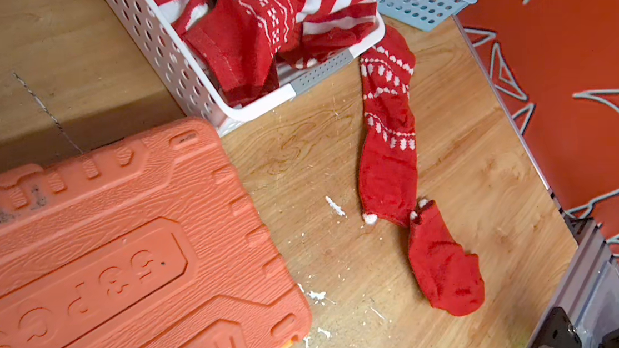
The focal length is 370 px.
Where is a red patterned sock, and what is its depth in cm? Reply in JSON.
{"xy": [389, 151], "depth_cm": 44.9}
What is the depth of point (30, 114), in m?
0.285
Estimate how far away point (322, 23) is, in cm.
38.4
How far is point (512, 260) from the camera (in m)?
0.530
